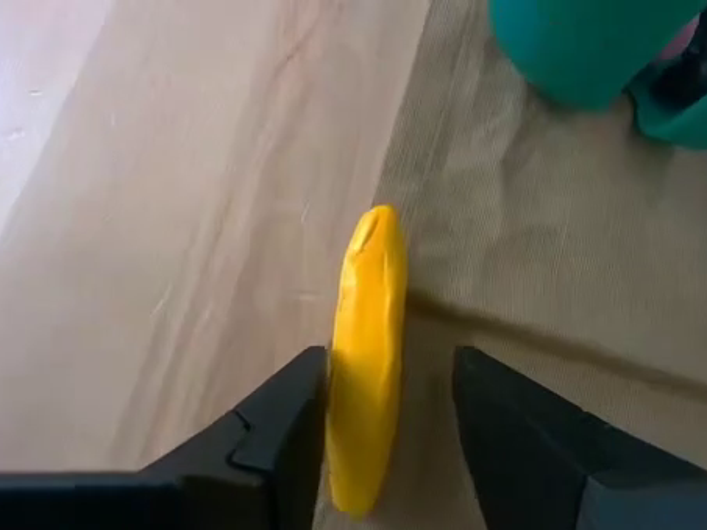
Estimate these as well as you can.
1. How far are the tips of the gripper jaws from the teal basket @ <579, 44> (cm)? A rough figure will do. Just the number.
8
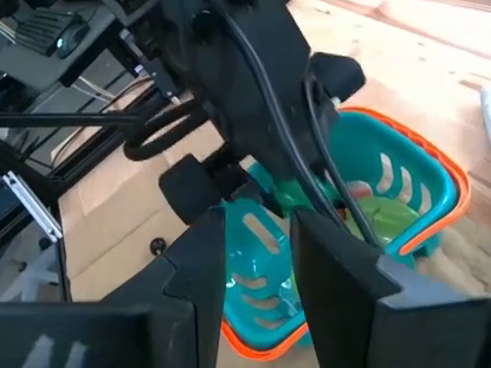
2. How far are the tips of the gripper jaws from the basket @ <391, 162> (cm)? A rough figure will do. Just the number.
32
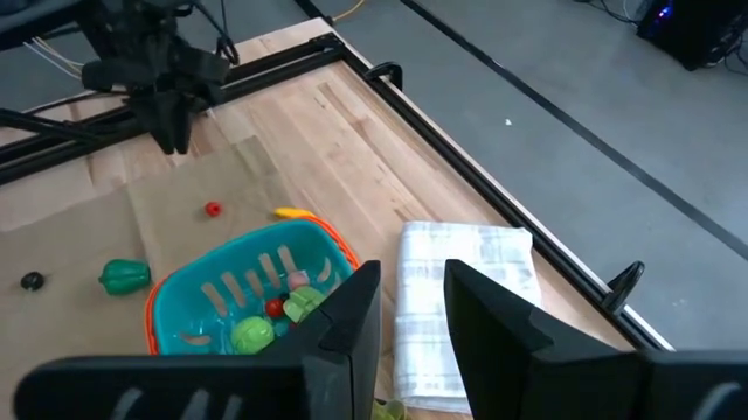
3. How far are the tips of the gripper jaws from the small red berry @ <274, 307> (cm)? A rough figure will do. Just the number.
44
